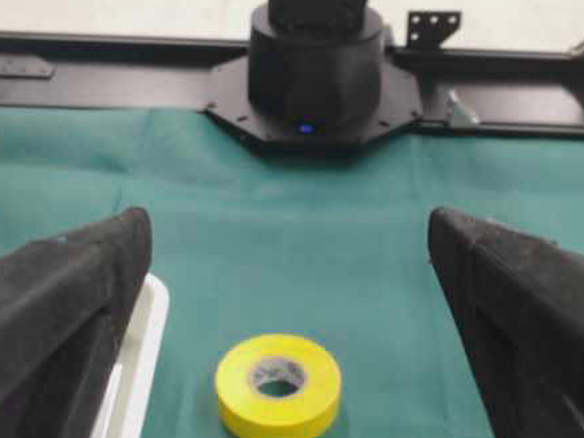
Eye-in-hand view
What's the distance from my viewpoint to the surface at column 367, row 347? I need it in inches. About 22.0 in from the camera.
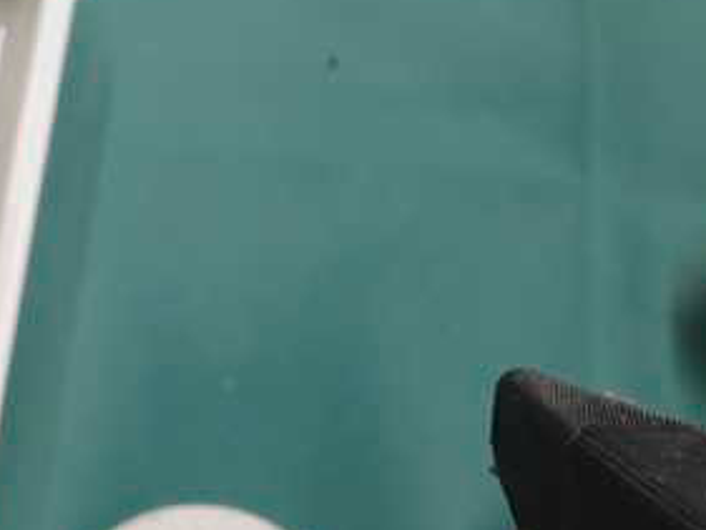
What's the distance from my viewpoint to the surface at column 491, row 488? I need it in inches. About 18.3 in from the camera.
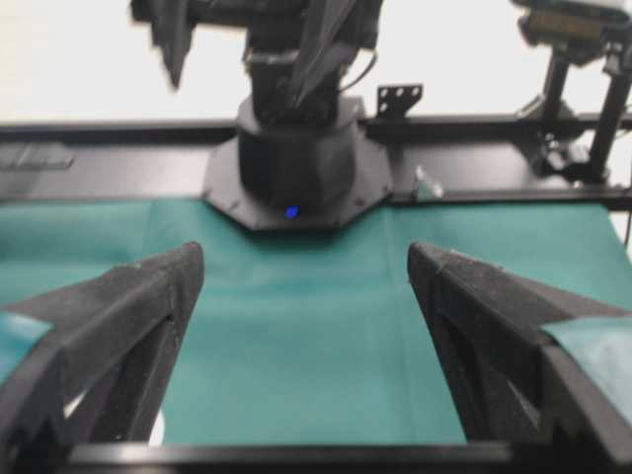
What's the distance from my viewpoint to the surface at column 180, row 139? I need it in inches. About 31.9 in from the camera.
